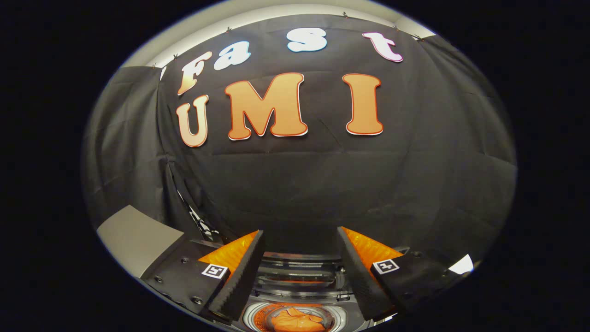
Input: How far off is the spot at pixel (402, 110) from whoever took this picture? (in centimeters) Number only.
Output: 49.4
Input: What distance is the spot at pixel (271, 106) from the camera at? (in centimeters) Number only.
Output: 56.8
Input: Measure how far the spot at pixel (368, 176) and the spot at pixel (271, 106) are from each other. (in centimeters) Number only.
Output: 54.3
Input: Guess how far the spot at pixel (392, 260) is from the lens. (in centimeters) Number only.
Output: 6.3
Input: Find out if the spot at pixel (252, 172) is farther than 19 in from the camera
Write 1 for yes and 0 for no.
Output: 1
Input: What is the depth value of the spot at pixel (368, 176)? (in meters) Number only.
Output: 0.599
